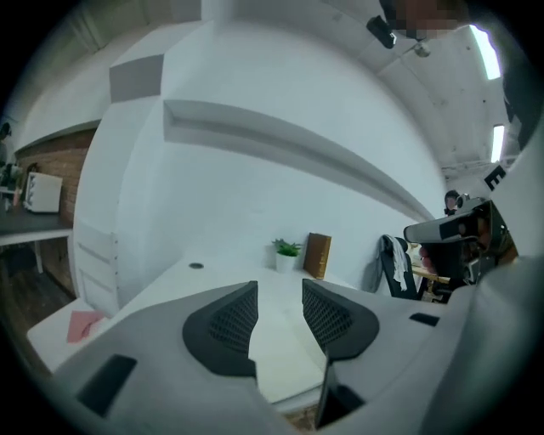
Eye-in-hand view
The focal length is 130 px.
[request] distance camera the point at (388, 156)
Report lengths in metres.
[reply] Approx. 0.78 metres
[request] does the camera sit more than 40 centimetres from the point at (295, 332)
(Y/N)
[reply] N
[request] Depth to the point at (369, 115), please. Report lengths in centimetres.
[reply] Approx. 73 centimetres
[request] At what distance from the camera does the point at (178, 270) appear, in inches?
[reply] Approx. 16 inches
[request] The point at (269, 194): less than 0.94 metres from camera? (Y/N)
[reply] Y
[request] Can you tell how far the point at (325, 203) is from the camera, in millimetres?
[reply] Approx. 784 millimetres
